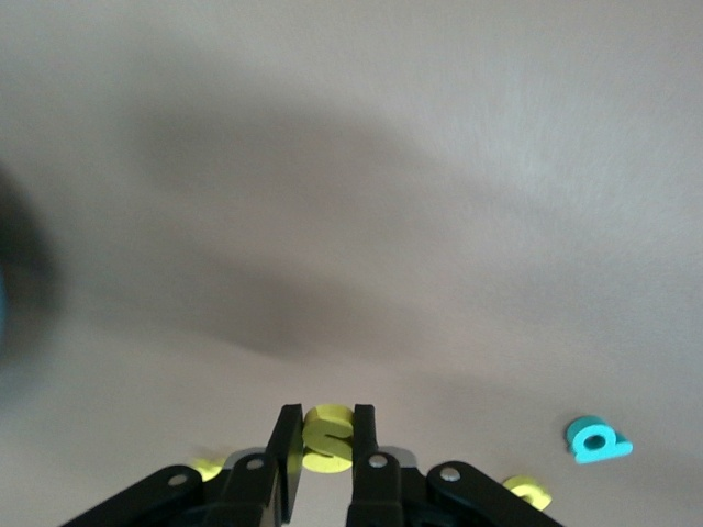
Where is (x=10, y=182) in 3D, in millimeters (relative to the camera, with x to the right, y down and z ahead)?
(-169, -42, 207)

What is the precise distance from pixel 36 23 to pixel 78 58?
2.0 centimetres

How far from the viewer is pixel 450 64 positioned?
0.602 feet

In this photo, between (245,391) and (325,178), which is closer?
(325,178)

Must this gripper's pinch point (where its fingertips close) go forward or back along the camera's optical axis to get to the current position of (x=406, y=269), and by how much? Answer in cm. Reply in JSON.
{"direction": "forward", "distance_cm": 4.9}

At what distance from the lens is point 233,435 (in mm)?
248

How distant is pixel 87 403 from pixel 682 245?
1.081ft

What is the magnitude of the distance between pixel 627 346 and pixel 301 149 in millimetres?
195

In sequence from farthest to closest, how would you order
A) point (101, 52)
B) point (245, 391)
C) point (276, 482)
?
point (245, 391), point (101, 52), point (276, 482)

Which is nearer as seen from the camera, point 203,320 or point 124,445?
point 203,320

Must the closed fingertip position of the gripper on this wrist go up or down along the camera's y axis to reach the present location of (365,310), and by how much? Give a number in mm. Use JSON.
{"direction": "up", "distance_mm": 41}

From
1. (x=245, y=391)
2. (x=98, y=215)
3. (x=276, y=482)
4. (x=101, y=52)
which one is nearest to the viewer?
(x=276, y=482)

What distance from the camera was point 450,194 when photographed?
0.201 m

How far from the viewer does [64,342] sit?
234 mm

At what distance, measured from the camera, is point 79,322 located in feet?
0.752

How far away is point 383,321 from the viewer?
22.2 centimetres

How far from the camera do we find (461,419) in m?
0.239

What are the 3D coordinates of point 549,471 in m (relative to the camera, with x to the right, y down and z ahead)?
(0.114, 0.119, 0.248)

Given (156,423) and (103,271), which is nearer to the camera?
(103,271)

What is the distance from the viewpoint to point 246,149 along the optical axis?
19.8cm

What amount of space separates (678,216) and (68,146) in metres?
0.291

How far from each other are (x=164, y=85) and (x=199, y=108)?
1.8cm

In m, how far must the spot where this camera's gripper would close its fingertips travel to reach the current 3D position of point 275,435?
0.032

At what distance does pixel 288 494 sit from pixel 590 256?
0.174m

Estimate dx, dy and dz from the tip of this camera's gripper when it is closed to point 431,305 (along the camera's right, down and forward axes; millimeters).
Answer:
(49, -43, 54)

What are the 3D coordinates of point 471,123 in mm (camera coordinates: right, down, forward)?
(53, -65, 191)

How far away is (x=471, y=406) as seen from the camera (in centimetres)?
23.6
